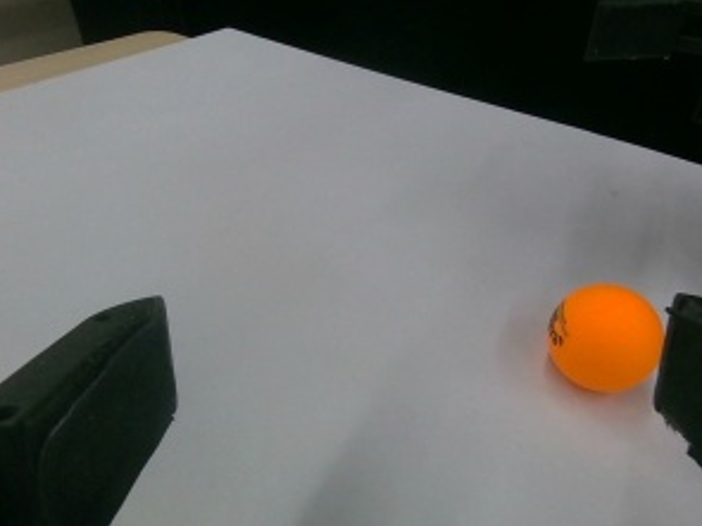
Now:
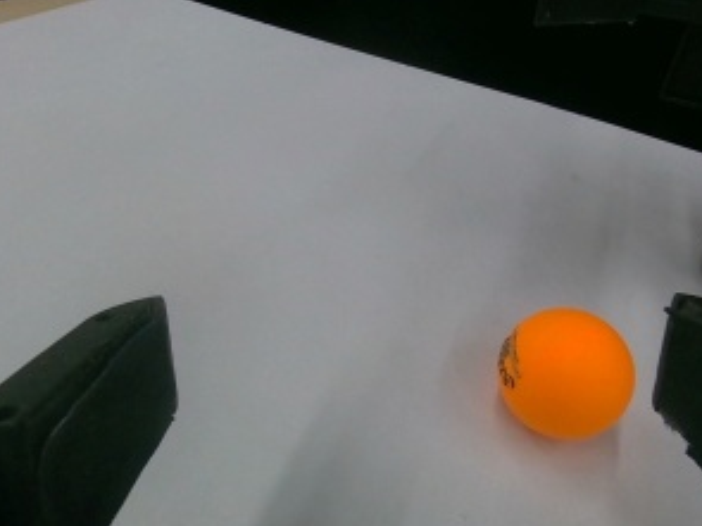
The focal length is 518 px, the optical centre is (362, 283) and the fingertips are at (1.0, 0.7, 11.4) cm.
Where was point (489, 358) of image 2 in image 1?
[539, 331]
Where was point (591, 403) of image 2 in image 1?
[627, 361]
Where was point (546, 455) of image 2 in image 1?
[586, 406]
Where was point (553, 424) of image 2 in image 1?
[593, 378]
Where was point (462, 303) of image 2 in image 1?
[515, 289]
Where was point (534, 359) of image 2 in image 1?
[579, 322]
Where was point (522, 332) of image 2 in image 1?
[569, 301]
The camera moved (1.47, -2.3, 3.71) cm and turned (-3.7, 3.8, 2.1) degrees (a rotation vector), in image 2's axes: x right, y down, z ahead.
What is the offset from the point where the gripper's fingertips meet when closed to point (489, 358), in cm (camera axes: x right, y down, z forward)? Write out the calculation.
Match in image 1: (539, 331)
Lens distortion: small
Corrected for the turn = (539, 331) rotated by (3.7, -3.8, -2.1) degrees = (502, 291)
Parallax in y = 291 - 358 = -67 px
Pixels from centre = 291 - 283 = 8 px
Depth = (focal length · move down - pixels from centre · move ahead) / parallax = (518 · (-2.3) - 8 · 3.71) / (-67) = (-1191.4 - 29.68) / (-67) = -1221.08 / (-67) = 18.2 cm
Right of the camera = (x - centre x) · depth / focal length = (489 - 362) · 18.2 / 518 = 4.5 cm
Down from the camera = (y - centre y) · depth / focal length = (358 - 283) · 18.2 / 518 = 2.6 cm
Offset = (right, down, depth) - fingertips = (4.5, 2.6, 18.2) - (1.0, 0.7, 11.4) = (3.5, 1.9, 6.8) cm
Would the fingertips close on that exact spot? no
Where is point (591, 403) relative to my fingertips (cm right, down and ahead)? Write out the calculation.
Match in image 1: (627, 361)
Lens distortion: small
Corrected for the turn = (627, 361) rotated by (3.7, -3.8, -2.1) degrees = (585, 316)
Parallax in y = 316 - 403 = -87 px
Pixels from centre = 316 - 283 = 33 px
Depth = (focal length · move down - pixels from centre · move ahead) / parallax = (518 · (-2.3) - 33 · 3.71) / (-87) = (-1191.4 - 122.43) / (-87) = -1313.83 / (-87) = 15.1 cm
Right of the camera = (x - centre x) · depth / focal length = (591 - 362) · 15.1 / 518 = 6.7 cm
Down from the camera = (y - centre y) · depth / focal length = (403 - 283) · 15.1 / 518 = 3.5 cm
Offset = (right, down, depth) - fingertips = (6.7, 3.5, 15.1) - (1.0, 0.7, 11.4) = (5.7, 2.8, 3.7) cm
Would the fingertips close on that exact spot? no
